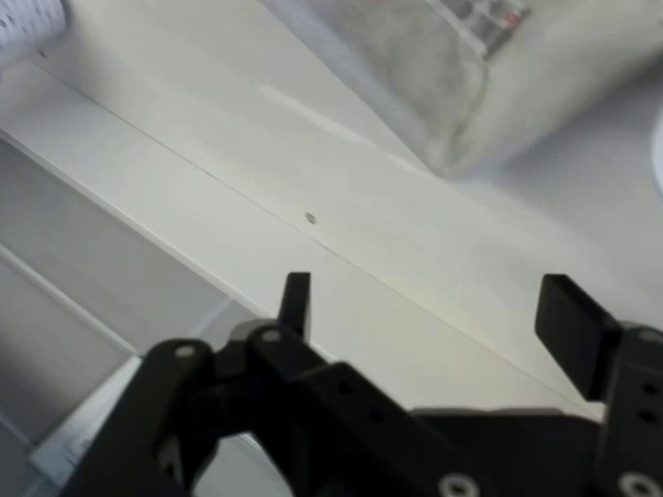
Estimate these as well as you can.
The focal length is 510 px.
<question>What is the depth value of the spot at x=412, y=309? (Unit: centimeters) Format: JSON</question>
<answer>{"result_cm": 51.8}</answer>
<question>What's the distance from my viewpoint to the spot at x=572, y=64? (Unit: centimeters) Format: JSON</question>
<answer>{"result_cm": 21.4}</answer>
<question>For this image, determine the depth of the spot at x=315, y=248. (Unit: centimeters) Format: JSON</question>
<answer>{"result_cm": 55.4}</answer>
